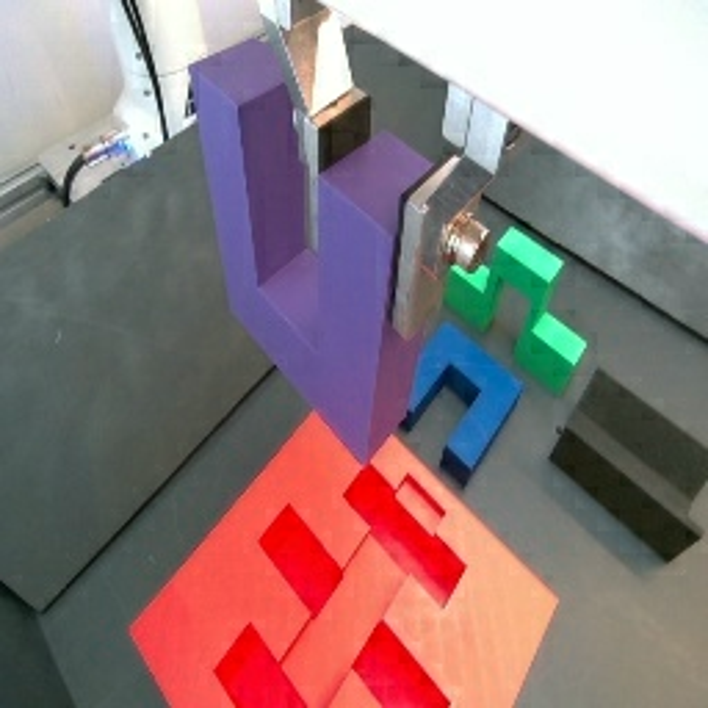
Input: How far does the camera sit from the point at x=228, y=283?
Output: About 0.232 m.
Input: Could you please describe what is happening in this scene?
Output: A robot gripper is holding a purple U-shaped block above a red board with recessed slots. Green, blue and black blocks rest on the dark grey surface nearby. Part of some white equipment with a cable can be seen in the upper left corner.
Input: The point at x=316, y=178 and the point at x=275, y=291: how much farther off is the second one?
Output: About 0.066 m.
Input: Depth to the red board near x=250, y=582, please.
Output: About 0.332 m.
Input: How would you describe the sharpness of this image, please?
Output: Slightly soft and low-resolution
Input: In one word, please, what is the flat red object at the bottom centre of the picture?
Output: Board
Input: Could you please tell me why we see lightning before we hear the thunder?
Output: Light travels much faster through air than sound does.
